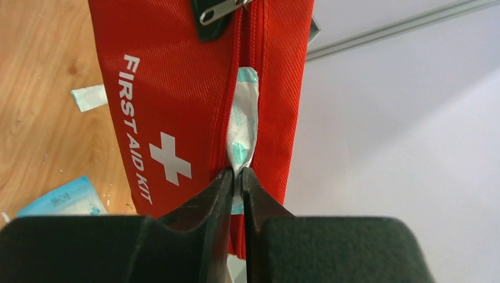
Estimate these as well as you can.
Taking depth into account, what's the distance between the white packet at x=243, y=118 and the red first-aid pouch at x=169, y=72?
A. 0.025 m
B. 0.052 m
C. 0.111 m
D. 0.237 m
B
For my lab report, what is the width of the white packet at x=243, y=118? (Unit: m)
0.014 m
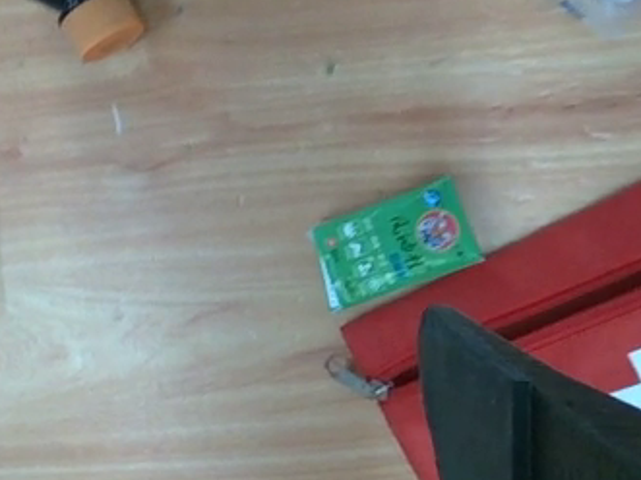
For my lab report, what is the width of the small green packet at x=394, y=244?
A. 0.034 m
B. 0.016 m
A
